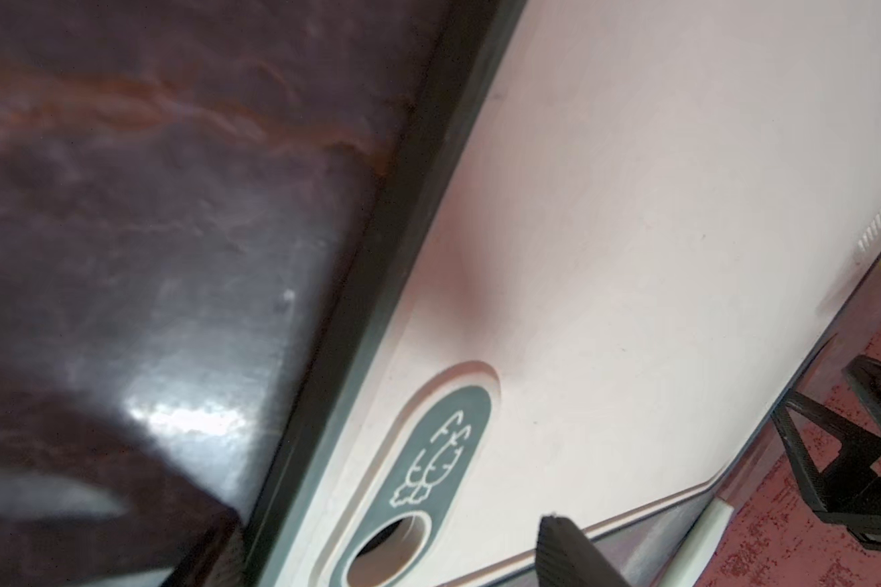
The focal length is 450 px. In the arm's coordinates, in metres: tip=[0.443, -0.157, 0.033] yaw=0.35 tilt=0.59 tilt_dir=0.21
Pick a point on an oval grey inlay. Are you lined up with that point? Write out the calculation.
Oval grey inlay: pixel (411, 487)
Where the gripper would land: (364, 495)
Error right in the picture ≈ 0.013 m
Error up in the picture ≈ -0.008 m
Picture right, in the arm's axes = (cos(yaw), sin(yaw)) = (cos(0.35), sin(0.35)) = (0.939, 0.343)
Picture up, in the arm's axes = (-sin(yaw), cos(yaw)) = (-0.343, 0.939)
Move = error right · picture right + error up · picture up = 0.013 · (0.939, 0.343) + (-0.008) · (-0.343, 0.939) = (0.015, -0.003) m
Target = tip + move = (0.443, -0.157) + (0.015, -0.003) = (0.458, -0.160) m
Distance to move = √(0.015² + (-0.003)²) = 0.015 m
Lined up (within 0.02 m)? 0.015 < 0.02, so yes
